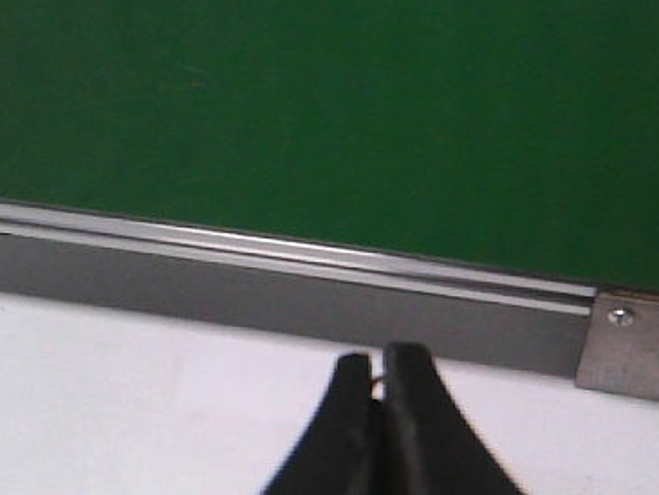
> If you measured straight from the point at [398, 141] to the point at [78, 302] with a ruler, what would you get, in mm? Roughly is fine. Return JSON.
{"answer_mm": 153}
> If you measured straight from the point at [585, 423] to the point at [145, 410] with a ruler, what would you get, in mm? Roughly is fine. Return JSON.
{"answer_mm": 162}
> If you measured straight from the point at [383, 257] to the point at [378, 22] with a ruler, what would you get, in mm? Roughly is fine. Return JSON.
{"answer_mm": 102}
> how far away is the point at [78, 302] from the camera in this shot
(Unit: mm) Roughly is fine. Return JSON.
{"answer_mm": 370}
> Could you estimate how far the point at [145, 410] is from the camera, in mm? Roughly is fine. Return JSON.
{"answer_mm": 343}
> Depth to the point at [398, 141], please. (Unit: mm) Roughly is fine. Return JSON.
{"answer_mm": 304}
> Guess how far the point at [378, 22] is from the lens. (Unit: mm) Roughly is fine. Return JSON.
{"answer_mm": 334}
